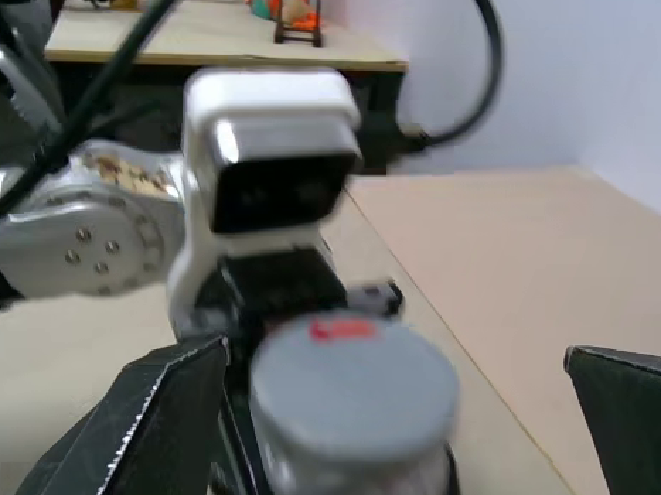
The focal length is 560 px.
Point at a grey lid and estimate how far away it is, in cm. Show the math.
Pixel: (365, 399)
Endpoints: (251, 382), (456, 397)
Size in the image = √((456 - 251)² + (397 - 382)²) = 206 px
Physical size ≈ 4.5 cm
Depth = focal length × physical size / size in the image = 560 × 4.5 / 206 = 12.2 cm
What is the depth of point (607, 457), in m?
0.090
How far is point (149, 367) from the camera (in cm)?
7.8
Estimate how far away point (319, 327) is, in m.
0.150
